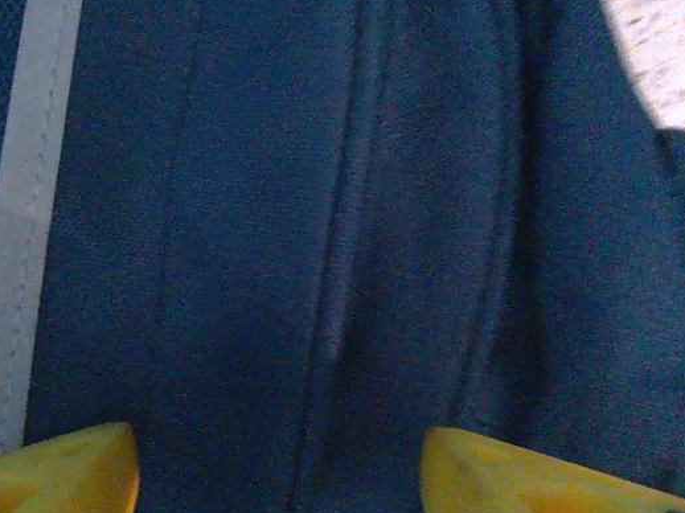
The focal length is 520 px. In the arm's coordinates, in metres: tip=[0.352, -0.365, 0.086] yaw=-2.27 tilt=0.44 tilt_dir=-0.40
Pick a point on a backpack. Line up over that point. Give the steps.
Backpack: at (364, 200)
Where the gripper would land: (278, 454)
Offset right in the image ≈ 0.015 m
Offset up in the image ≈ 0.046 m
Image right, in the arm's axes = (cos(yaw), sin(yaw)) = (cos(-2.27), sin(-2.27)) = (-0.644, -0.765)
Image up, in the arm's axes = (-sin(yaw), cos(yaw)) = (0.765, -0.644)
Move = offset right × image right + offset up × image up = 0.015 × (-0.644, -0.765) + 0.046 × (0.765, -0.644) = (0.026, -0.041) m
Goal = tip + move = (0.352, -0.365) + (0.026, -0.041) = (0.378, -0.406) m
Length of the move = √(0.026² + (-0.041)²) = 0.049 m
Lined up before the move (within 0.02 m)? 0.049 ≥ 0.02, so no
